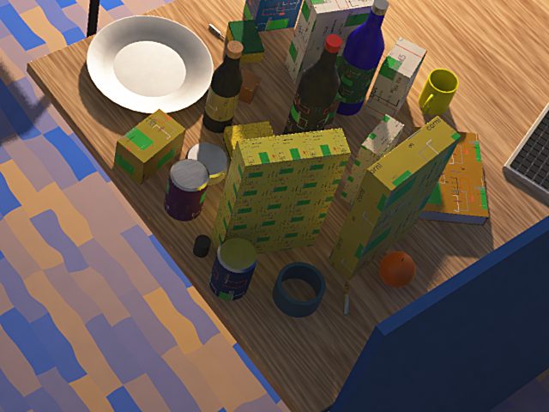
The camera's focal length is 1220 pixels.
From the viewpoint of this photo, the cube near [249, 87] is 248cm away.
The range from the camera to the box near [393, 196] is 211cm.
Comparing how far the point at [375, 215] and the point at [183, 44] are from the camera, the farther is the point at [183, 44].
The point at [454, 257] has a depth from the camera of 240cm.
